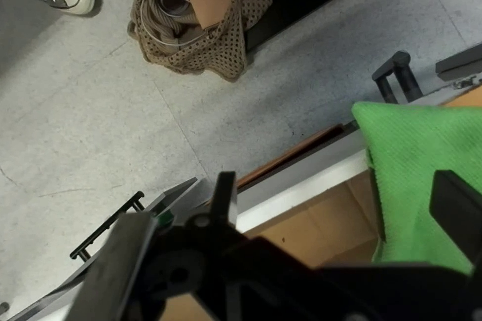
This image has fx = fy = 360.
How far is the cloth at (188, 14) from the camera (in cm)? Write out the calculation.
True span ≈ 26.2 cm
Opposite edges: (132, 6), (253, 25)
Span in the image = √((253 - 132)² + (25 - 6)²) = 122 px
Depth = focal length · true span / span in the image = 360 · 26.2 / 122 = 77.3 cm
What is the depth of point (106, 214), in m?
0.937
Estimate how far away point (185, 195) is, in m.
0.845
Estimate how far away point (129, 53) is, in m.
0.880
